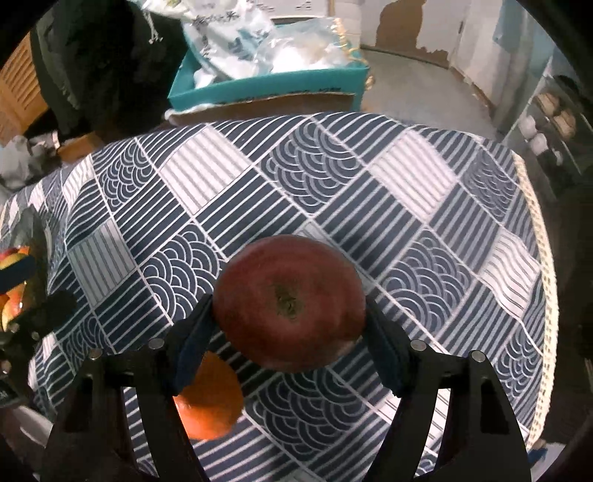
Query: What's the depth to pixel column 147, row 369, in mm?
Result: Approx. 60 mm
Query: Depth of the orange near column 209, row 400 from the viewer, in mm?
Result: Approx. 100 mm
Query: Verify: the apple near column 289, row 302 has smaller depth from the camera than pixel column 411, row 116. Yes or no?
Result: Yes
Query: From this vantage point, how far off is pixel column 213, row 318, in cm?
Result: Approx. 11.1 cm
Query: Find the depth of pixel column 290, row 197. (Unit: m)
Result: Approx. 0.195 m
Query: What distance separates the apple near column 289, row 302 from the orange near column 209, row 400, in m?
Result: Approx. 0.078 m
